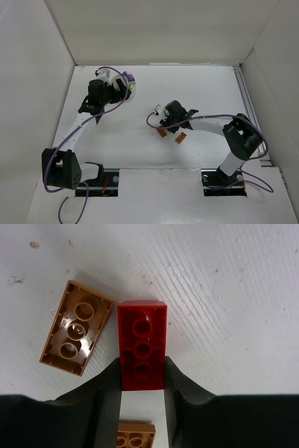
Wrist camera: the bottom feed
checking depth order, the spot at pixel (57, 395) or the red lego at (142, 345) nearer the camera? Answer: red lego at (142, 345)
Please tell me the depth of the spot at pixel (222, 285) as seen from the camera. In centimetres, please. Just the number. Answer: 14
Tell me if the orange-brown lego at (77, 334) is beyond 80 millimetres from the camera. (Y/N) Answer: Y
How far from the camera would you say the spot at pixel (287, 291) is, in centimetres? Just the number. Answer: 15
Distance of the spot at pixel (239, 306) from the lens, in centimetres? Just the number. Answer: 15
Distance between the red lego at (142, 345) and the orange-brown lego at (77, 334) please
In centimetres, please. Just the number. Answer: 5
